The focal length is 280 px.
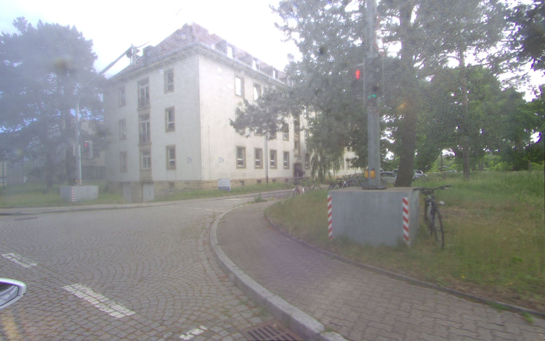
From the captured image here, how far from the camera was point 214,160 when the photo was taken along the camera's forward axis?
25272 millimetres

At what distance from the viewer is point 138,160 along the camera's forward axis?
29.5 m

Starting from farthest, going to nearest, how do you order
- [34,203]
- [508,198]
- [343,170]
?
1. [343,170]
2. [34,203]
3. [508,198]

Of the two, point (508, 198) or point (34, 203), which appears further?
point (34, 203)

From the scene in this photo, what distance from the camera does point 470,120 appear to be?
8539 mm

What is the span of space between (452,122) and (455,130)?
0.24m

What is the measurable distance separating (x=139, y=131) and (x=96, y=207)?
16.8m

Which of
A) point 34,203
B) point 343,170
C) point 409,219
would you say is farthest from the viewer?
point 343,170

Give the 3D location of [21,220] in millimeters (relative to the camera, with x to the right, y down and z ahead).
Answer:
(-8893, 1509, 9858)

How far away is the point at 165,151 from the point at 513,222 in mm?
26145

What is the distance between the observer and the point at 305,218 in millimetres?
7629

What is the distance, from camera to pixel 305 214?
780 cm

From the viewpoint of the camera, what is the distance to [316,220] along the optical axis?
23.5 feet

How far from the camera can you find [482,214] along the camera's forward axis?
7.69 metres

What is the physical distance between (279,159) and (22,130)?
25.2m

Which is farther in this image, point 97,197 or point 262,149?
point 262,149

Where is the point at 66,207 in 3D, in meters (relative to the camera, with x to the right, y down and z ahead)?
(-10.74, 1.59, 14.51)

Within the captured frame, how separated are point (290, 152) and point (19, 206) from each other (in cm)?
2707

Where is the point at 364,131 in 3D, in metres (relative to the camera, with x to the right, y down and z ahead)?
(8.17, -3.77, 24.92)

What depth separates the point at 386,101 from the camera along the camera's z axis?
17.3 feet

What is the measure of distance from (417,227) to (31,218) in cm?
1272

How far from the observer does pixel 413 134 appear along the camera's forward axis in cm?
1210
